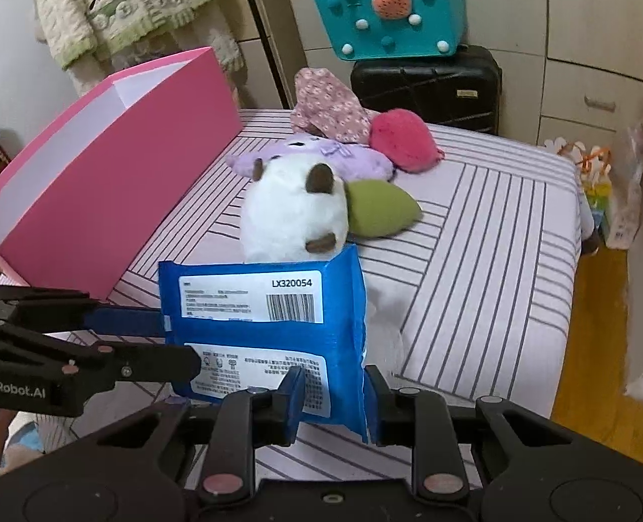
**Question:** Pick the nearer of point column 467, row 88 and point column 247, row 15. Reply in plain English.
**Answer:** Comparing point column 467, row 88 with point column 247, row 15, the nearer to the camera is point column 467, row 88.

**Question:** Given point column 564, row 394 and point column 207, row 480, return the one farther from the camera. Reply in plain English.
**Answer:** Of point column 564, row 394 and point column 207, row 480, the one with the larger depth is point column 564, row 394.

**Question:** Estimate the real-world distance between point column 268, row 26 and point column 247, row 15. Reply in plain English.
**Answer:** A straight line from point column 268, row 26 to point column 247, row 15 would be 3.5 in long.

**Question:** Estimate the camera's range to point column 268, row 26. Reply in plain English.
**Answer:** Seen from the camera, point column 268, row 26 lies at a depth of 41.8 in.

**Question:** How far is point column 445, row 108 from where the picture was taken? Reply in plain English.
**Answer:** Along the camera's viewing axis, point column 445, row 108 is 30.2 in out.

**Question:** What's the spatial distance between point column 207, row 480 and point column 502, row 337? Reply in plain English.
**Answer:** distance from point column 207, row 480 to point column 502, row 337 is roughly 7.0 in

**Question:** the depth at point column 502, row 337? Reply in plain English.
**Answer:** Along the camera's viewing axis, point column 502, row 337 is 7.4 in out.

